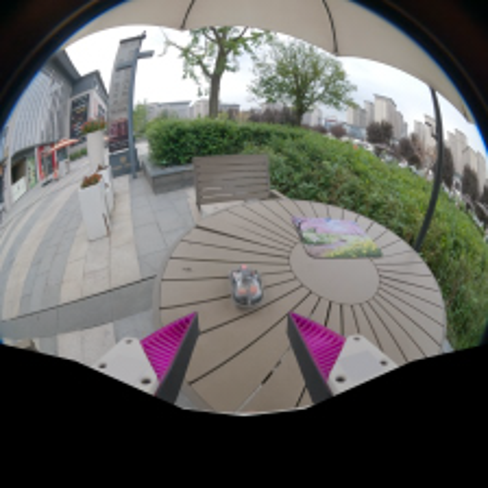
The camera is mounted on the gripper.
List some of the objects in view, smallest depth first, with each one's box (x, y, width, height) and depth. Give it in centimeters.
clear plastic container: [231, 264, 33, 43]; 33.2 cm
colorful landscape picture mat: [292, 218, 89, 41]; 52.8 cm
brown slatted bench: [192, 155, 93, 54]; 112.1 cm
white flower planter: [78, 179, 33, 61]; 169.9 cm
white flower planter: [98, 166, 15, 47]; 235.9 cm
green tree: [133, 100, 15, 35]; 377.6 cm

